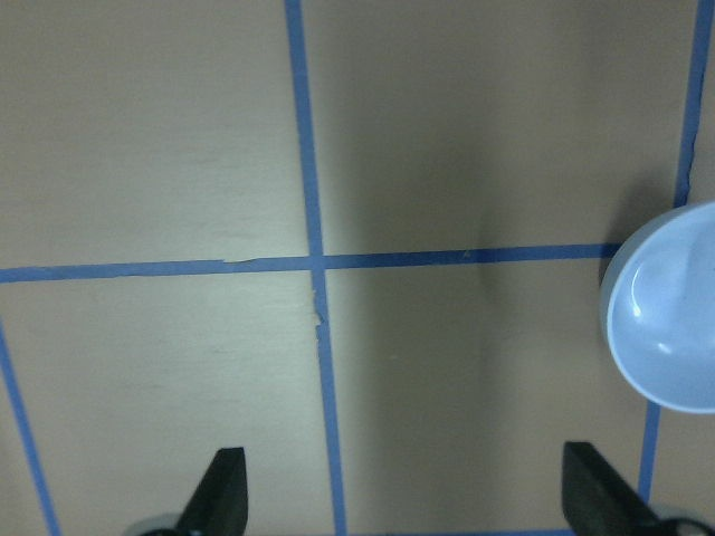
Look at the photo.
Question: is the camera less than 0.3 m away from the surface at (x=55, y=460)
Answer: No

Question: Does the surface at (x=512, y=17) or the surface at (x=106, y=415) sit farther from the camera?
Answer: The surface at (x=106, y=415)

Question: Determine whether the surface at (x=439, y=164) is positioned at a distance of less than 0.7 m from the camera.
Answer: Yes

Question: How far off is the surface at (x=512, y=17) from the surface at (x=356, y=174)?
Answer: 0.132 m

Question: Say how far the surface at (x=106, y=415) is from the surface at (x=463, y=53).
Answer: 0.364 m

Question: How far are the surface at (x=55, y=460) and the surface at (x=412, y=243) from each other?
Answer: 0.331 m

